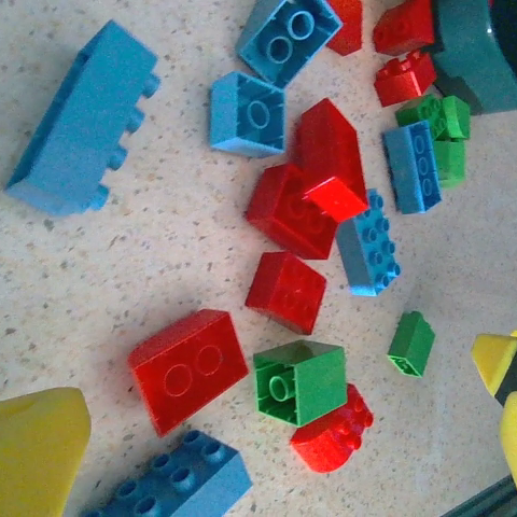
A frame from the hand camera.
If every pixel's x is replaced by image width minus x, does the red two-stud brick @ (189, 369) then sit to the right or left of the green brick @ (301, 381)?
Right.
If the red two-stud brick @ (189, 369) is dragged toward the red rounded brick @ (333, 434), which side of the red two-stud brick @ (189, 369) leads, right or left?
Right.
